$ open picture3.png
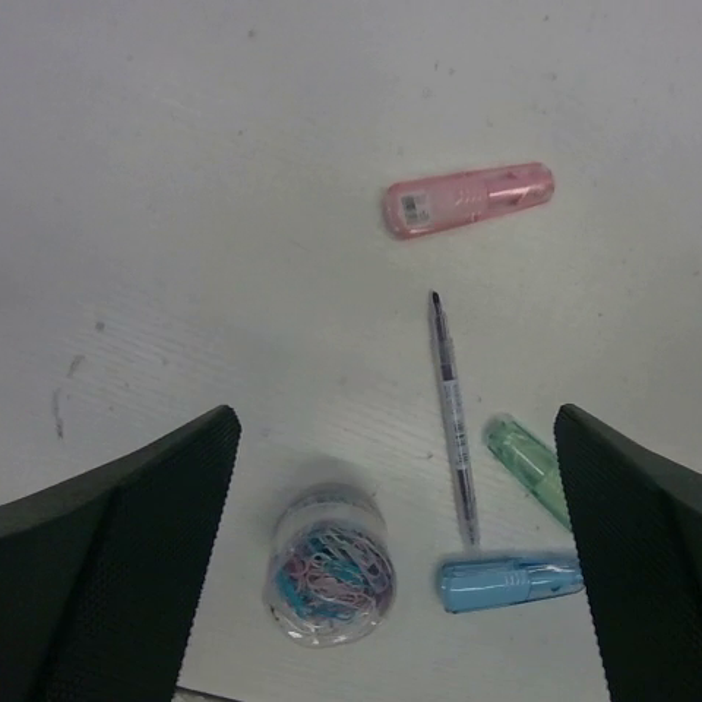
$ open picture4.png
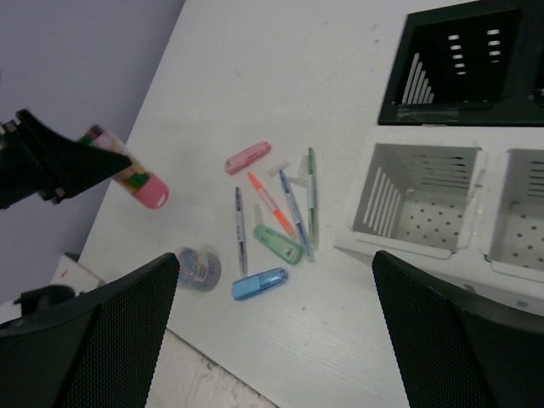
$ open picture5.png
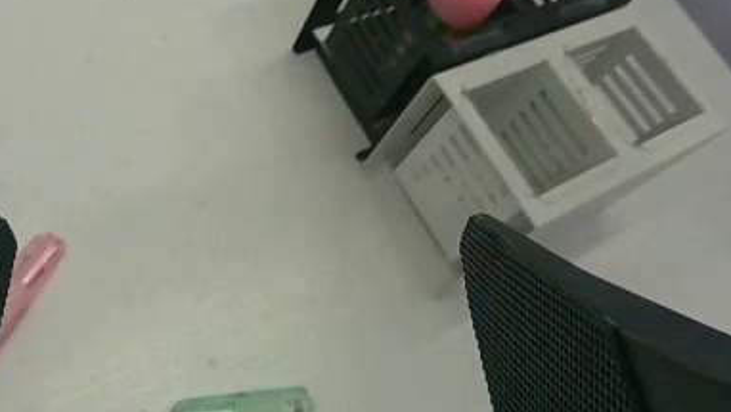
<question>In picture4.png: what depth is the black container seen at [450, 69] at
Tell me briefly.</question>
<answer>Approximately 31.8 cm.</answer>
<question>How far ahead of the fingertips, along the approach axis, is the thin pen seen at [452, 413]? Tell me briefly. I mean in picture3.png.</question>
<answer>About 9.3 cm.</answer>
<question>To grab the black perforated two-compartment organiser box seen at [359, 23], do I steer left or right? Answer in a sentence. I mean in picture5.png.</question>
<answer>Pretty sure it's right.</answer>
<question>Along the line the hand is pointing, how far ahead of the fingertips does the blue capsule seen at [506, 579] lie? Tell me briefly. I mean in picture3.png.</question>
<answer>Around 3.3 cm to go.</answer>
